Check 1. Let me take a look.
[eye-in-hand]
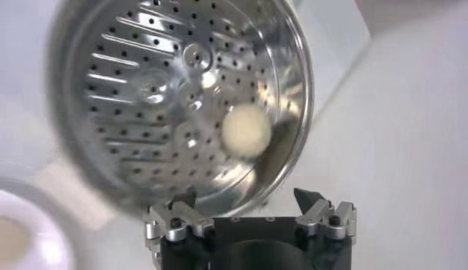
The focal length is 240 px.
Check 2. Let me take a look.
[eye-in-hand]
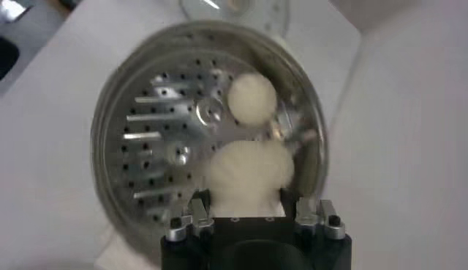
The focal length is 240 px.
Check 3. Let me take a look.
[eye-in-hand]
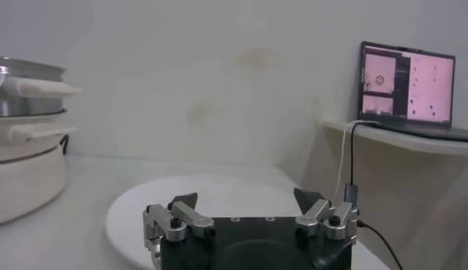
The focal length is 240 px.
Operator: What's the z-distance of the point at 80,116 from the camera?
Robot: 0.651m
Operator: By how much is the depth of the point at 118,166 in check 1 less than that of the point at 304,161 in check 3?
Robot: 0.484m
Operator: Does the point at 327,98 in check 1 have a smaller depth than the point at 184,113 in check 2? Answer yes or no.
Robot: no
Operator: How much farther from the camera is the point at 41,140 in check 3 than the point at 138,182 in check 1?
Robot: 0.057m
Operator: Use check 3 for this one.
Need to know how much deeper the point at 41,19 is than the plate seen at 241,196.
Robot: 0.148m
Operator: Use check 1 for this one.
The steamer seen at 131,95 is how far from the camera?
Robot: 0.289m
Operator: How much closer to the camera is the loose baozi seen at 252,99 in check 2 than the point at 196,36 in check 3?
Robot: 0.328m
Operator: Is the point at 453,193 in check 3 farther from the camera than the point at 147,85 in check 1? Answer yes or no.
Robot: yes
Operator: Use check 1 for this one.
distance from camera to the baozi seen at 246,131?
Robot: 0.326m
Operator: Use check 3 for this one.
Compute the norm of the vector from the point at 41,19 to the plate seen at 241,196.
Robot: 0.683m
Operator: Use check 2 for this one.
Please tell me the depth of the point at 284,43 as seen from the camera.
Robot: 0.592m
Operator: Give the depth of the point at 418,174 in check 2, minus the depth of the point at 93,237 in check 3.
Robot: 0.095m
